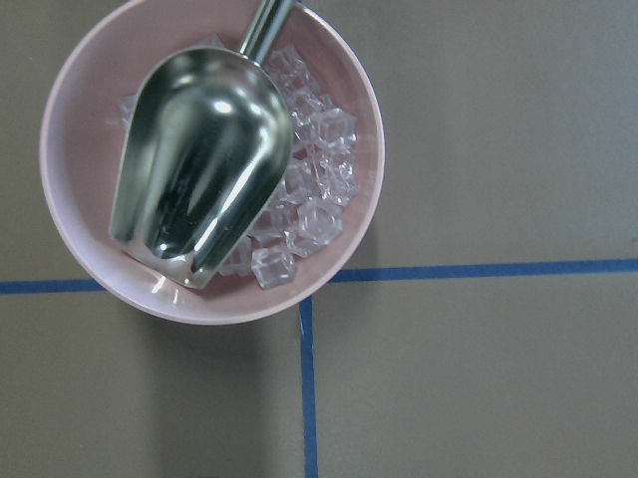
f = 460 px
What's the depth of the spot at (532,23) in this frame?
36.7 cm
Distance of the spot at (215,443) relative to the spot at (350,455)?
10.5 cm
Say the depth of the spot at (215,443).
35.9 cm
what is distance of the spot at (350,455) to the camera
35.9 cm
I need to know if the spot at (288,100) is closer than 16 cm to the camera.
no
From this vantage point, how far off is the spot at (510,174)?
36.4 cm
